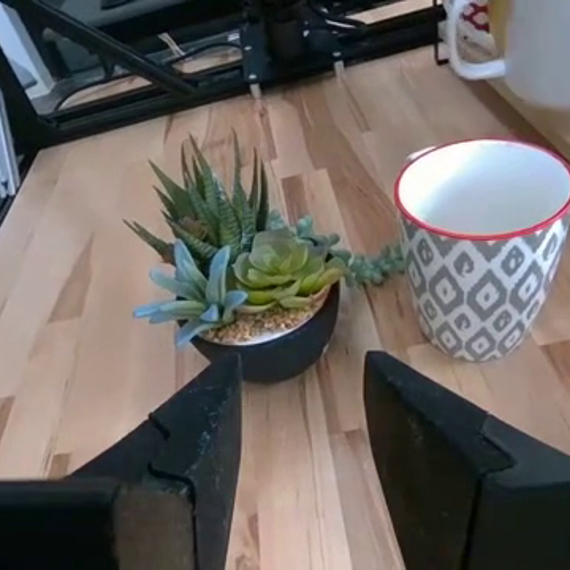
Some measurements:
claw alignment to the white mug near (567, 65) - Right by 17.6 cm / up by 7.2 cm
lateral correction for the spiky plant near (214, 216) - Left by 3.6 cm
the dark pot near (277, 358) distance (gripper tips) - 18.4 cm
axial distance tip to the white mug near (567, 65) - 23.9 cm
